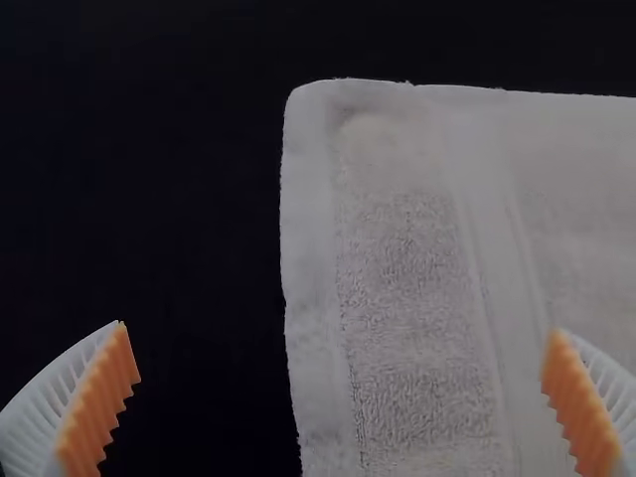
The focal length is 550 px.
* **the towel at pixel (418, 299) distance from lens:** 18.4 cm
* **depth to the spot at (238, 345):** 17.6 cm
* **3D dist the spot at (348, 345) to the towel at pixel (418, 299):** 2.9 cm
* **which farther the spot at (595, 66) vs the spot at (348, 345):** The spot at (595, 66)
* **closer to camera (the spot at (321, 109) vs the spot at (337, 268)):** The spot at (337, 268)
